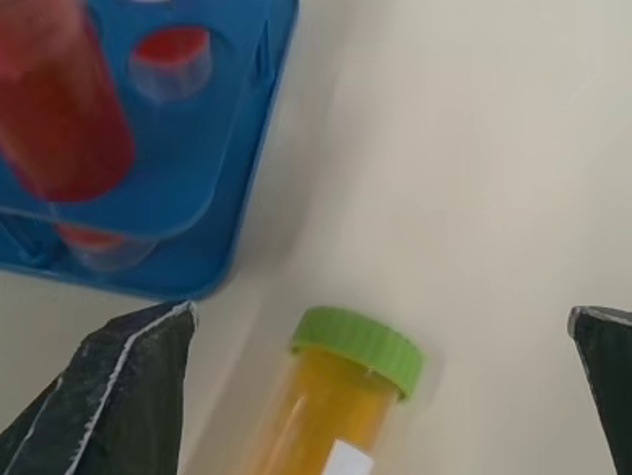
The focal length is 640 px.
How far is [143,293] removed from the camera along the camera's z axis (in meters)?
0.193

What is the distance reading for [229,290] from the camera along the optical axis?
197mm

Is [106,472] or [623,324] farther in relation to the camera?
[623,324]

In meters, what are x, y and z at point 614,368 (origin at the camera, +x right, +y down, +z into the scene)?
(0.042, 0.019, 0.089)

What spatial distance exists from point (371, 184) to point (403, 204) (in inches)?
0.50

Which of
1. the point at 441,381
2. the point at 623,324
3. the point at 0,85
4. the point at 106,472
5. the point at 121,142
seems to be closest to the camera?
the point at 106,472

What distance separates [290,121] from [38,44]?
0.119 meters

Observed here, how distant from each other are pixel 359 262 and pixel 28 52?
119mm

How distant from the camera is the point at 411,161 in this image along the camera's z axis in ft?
0.727

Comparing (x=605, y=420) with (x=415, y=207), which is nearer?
(x=605, y=420)

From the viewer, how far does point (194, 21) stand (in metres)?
0.181

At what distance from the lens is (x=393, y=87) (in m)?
0.233

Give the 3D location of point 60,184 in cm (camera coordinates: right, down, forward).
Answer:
(-5.8, -1.2, 14.8)

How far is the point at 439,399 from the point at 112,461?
0.442 ft

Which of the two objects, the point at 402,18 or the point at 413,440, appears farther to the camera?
the point at 402,18

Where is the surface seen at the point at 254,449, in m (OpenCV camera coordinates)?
(-0.017, 0.059, 0.176)

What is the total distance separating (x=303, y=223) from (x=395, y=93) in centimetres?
6.2

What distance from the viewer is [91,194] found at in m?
0.155

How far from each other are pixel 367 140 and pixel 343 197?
0.024 metres

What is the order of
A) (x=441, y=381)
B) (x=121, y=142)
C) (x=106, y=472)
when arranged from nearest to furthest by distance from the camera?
(x=106, y=472)
(x=121, y=142)
(x=441, y=381)

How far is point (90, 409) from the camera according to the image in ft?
0.216

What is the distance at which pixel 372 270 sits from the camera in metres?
0.203

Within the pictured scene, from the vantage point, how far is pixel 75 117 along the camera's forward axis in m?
0.134
